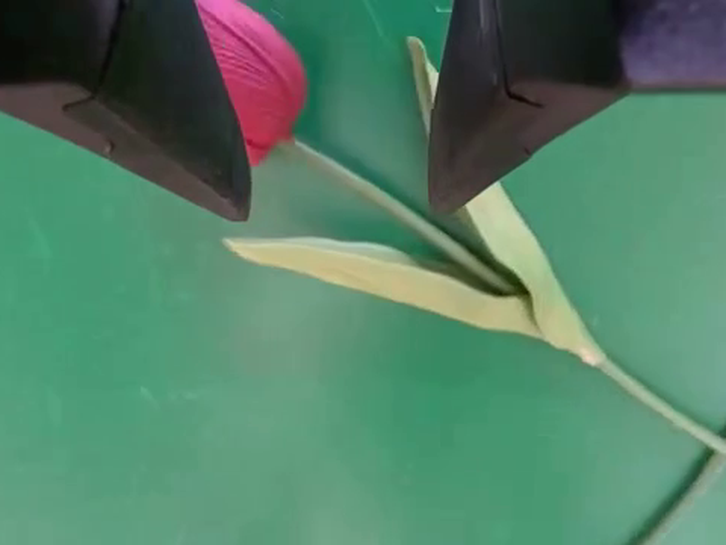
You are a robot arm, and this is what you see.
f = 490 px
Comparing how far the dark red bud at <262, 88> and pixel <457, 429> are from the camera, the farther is pixel <457, 429>.
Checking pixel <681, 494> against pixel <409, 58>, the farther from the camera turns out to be pixel <681, 494>.
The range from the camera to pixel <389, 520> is eight inches.
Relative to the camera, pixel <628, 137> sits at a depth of five inches.
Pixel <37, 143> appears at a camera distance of six inches.
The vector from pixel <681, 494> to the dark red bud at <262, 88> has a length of eight inches.
